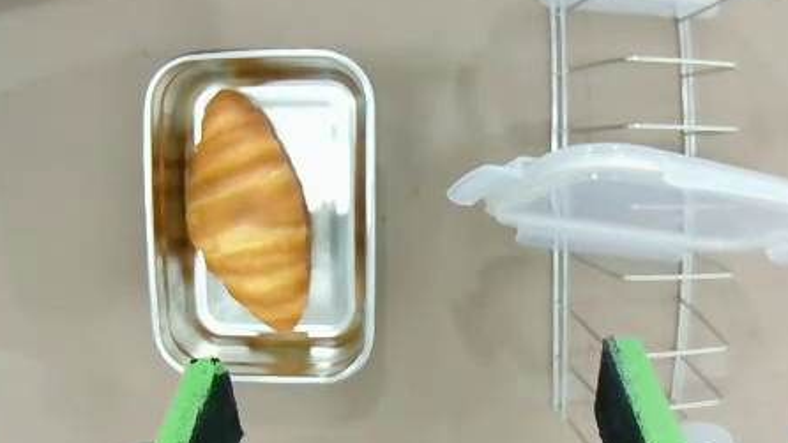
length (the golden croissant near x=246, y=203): 12 cm
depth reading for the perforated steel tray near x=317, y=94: 39 cm
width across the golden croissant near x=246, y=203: 7 cm
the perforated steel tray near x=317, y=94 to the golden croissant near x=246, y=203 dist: 9 cm
